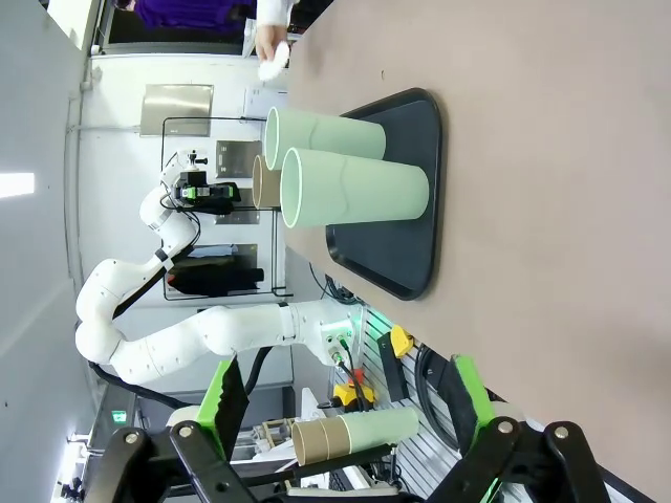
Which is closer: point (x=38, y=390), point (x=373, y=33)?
point (x=373, y=33)
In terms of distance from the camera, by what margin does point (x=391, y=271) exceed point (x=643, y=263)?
0.32m
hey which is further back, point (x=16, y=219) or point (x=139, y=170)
point (x=139, y=170)
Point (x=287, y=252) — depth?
4.23m
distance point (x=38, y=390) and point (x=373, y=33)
3.50m
